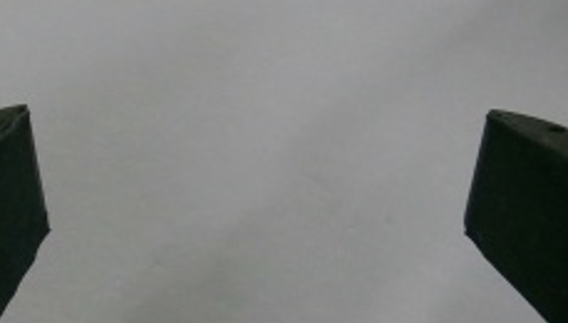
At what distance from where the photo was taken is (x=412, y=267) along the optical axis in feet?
0.52

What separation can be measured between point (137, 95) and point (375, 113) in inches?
3.09

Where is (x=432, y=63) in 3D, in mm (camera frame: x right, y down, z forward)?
(50, -33, 193)

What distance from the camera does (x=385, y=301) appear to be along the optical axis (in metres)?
0.15

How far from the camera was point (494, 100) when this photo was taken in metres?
0.19

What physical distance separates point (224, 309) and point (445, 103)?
0.327 feet

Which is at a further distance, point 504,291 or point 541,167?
point 504,291

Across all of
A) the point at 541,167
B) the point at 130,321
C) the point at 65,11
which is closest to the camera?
the point at 541,167

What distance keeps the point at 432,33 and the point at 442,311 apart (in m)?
0.10

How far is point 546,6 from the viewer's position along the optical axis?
0.690 ft

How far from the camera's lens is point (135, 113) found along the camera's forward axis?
0.568 ft

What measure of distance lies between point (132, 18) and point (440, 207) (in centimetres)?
12.3

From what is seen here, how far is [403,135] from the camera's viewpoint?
17.8 centimetres

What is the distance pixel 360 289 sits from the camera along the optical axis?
153mm

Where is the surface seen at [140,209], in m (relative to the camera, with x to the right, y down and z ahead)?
(-0.043, 0.015, 0.157)

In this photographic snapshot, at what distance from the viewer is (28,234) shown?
93 millimetres

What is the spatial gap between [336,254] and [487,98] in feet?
0.25

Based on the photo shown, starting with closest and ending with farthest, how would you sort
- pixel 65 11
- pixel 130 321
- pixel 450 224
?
1. pixel 130 321
2. pixel 450 224
3. pixel 65 11

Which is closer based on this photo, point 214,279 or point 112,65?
point 214,279

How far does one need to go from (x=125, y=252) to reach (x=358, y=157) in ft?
0.25

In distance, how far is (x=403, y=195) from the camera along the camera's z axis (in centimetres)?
16.8

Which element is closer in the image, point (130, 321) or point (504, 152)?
point (504, 152)

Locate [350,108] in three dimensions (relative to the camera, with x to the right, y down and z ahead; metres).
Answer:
(0.021, -0.017, 0.181)
